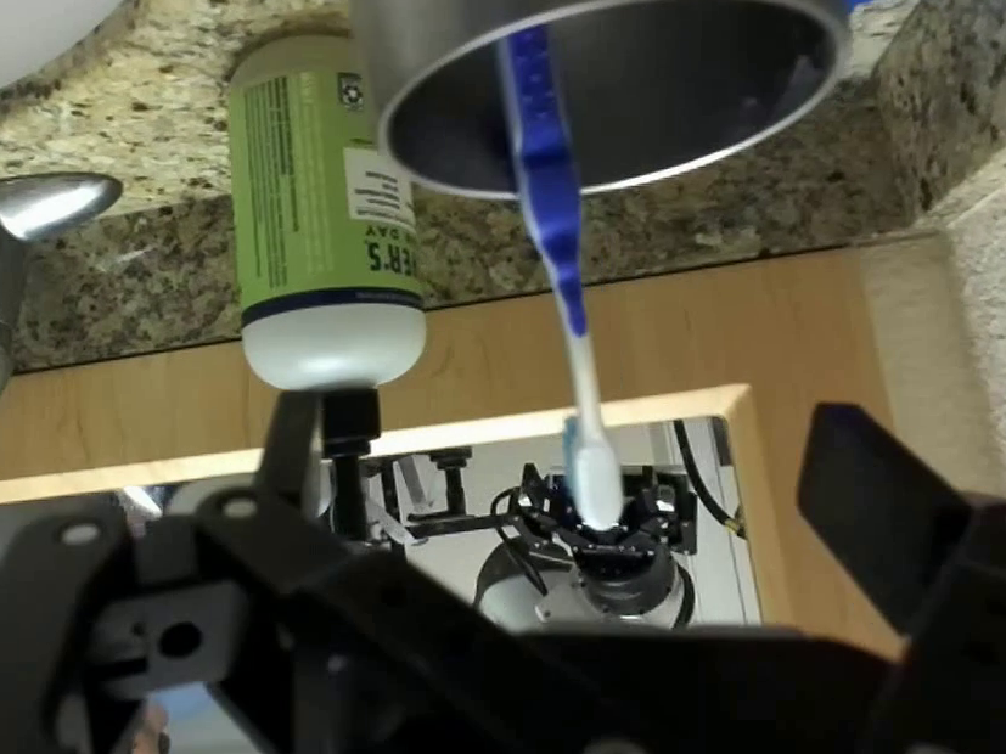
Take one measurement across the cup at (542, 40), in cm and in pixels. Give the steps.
Physical size: about 8.0 cm
Opposite edges: (357, 40), (846, 40)
Size in the image = 846 - 357 = 489 px
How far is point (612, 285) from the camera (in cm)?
43.9
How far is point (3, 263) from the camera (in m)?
0.438
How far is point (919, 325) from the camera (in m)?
0.412
